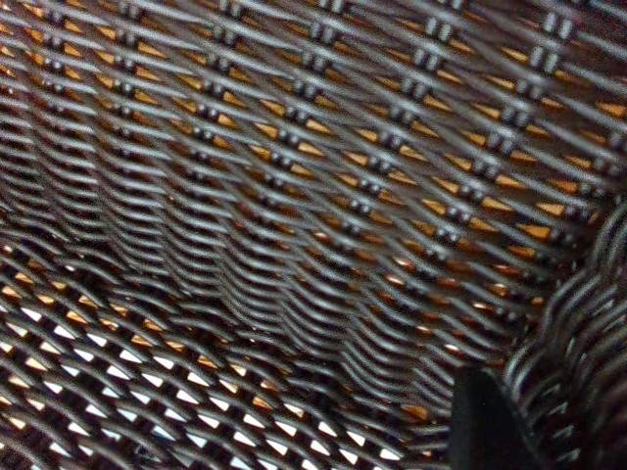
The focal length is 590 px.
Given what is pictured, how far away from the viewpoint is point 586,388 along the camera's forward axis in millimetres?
132

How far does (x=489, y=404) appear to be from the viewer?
0.340 ft

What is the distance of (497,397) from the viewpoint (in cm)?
10.6

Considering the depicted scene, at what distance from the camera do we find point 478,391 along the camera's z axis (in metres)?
0.109

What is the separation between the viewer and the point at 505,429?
0.316 ft

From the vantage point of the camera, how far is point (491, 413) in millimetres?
101

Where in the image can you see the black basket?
(295,246)

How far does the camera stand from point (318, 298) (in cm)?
19.1
